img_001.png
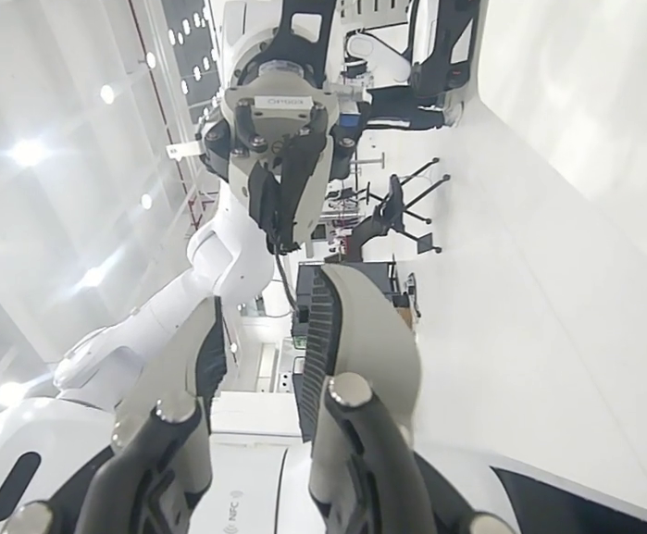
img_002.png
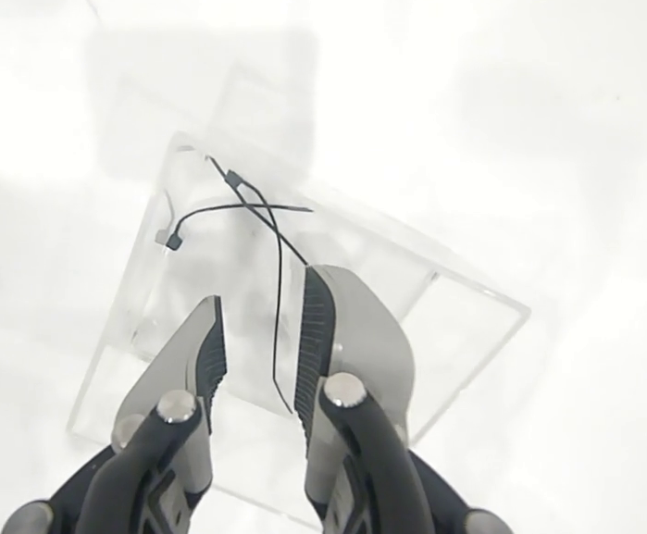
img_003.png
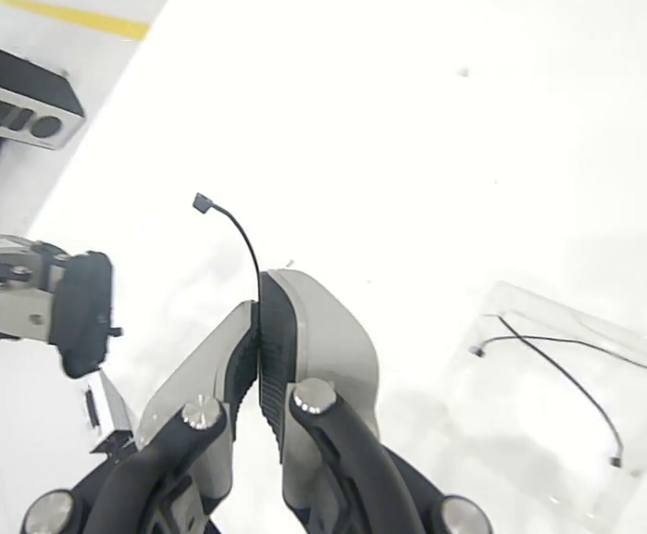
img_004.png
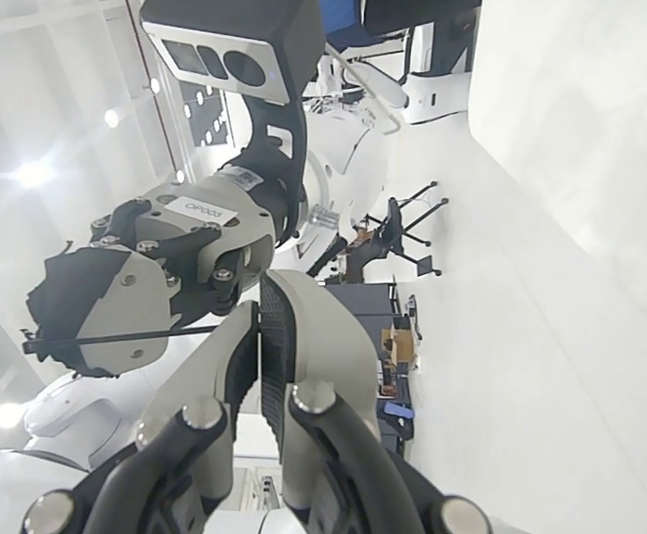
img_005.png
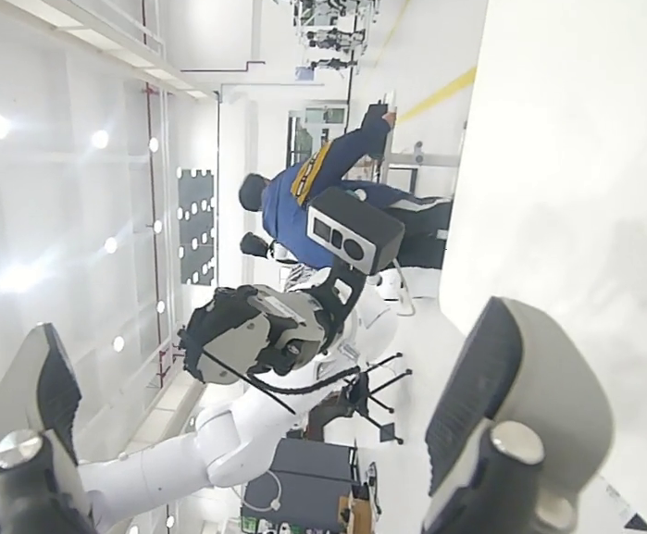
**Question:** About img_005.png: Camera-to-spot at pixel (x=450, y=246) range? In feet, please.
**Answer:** 2.4 ft

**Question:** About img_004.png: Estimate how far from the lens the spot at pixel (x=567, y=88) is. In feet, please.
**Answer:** 1.2 ft

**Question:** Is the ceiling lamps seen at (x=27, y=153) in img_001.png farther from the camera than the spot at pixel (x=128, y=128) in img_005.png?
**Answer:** no

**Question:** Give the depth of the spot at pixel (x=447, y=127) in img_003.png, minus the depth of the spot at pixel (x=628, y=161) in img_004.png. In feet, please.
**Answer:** 0.2 ft

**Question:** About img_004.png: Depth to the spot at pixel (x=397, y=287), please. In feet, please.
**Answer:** 16.3 ft

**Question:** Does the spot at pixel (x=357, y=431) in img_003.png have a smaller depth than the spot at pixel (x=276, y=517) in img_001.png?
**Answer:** yes

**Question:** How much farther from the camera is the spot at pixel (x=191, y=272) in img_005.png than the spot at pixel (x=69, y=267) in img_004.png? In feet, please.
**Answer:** 23.1 ft

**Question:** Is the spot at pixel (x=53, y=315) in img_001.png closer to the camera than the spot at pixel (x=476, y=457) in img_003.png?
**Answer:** no

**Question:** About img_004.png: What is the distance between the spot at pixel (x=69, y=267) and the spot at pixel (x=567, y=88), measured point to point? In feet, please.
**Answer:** 1.2 ft

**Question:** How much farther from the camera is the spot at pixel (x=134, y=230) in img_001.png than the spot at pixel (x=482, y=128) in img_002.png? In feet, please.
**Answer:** 18.7 ft

